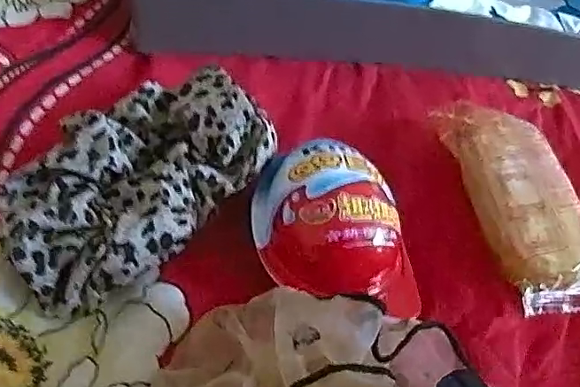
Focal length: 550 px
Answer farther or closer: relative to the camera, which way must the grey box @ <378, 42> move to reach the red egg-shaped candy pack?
closer
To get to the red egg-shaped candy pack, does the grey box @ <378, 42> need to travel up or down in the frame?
down
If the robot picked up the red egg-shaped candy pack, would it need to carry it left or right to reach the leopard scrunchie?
left
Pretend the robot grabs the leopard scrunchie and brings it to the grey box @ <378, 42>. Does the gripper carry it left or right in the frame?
right
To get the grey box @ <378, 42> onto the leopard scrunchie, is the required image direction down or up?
down
